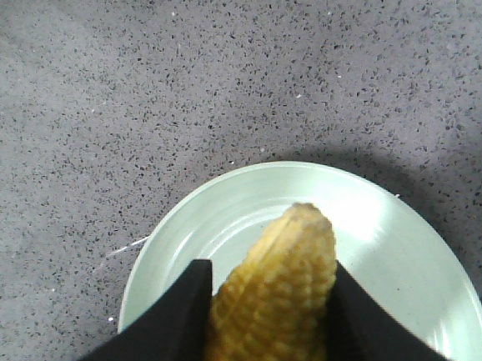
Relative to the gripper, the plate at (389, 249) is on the right.
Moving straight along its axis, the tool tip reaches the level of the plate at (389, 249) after 3.0 inches.
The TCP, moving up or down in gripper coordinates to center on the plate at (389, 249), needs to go 1.2 inches down.
